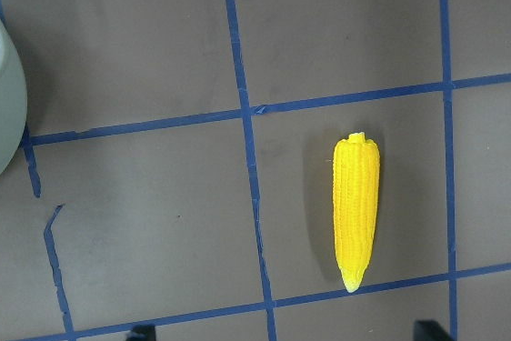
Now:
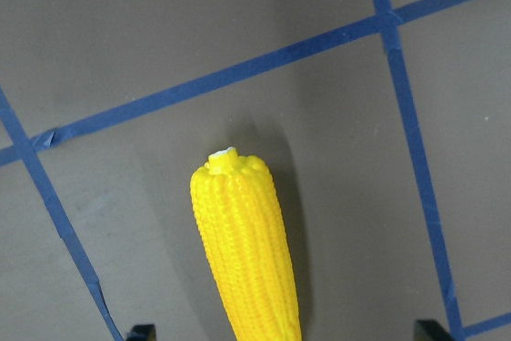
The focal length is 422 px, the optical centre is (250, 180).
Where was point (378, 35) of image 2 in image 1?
[442, 92]
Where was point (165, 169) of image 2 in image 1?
[316, 139]
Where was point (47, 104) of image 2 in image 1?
[266, 91]
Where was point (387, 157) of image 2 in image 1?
[434, 158]
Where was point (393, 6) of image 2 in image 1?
[452, 79]
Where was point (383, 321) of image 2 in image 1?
[412, 257]
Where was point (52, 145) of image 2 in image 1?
[261, 114]
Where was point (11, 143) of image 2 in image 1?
[239, 107]
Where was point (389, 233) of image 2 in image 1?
[426, 202]
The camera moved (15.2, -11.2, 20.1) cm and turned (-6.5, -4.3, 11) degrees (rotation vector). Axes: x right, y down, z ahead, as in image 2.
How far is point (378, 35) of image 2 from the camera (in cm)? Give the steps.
Same point in image 1: (442, 92)
Lens distortion: small
With the camera's turn undone = (442, 92) rotated by (6.5, 4.3, -11) degrees = (462, -5)
Parallax in x = 462 - 378 = 84 px
Pixels from centre = 462 - 250 = 212 px
Depth = (focal length * move right - pixels from centre * move ahead) / parallax = (422 * 15.2 - 212 * 20.1) / 84 = (6414.4 - 4261.2) / 84 = 2153.2 / 84 = 25.6 cm
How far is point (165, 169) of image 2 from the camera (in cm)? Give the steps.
Same point in image 1: (316, 139)
Lens distortion: small
With the camera's turn undone = (316, 139) rotated by (6.5, 4.3, -11) degrees = (336, 74)
Parallax in x = 336 - 165 = 171 px
Pixels from centre = 336 - 250 = 86 px
Depth = (focal length * move right - pixels from centre * move ahead) / parallax = (422 * 15.2 - 86 * 20.1) / 171 = (6414.4 - 1728.6) / 171 = 4685.8 / 171 = 27.4 cm
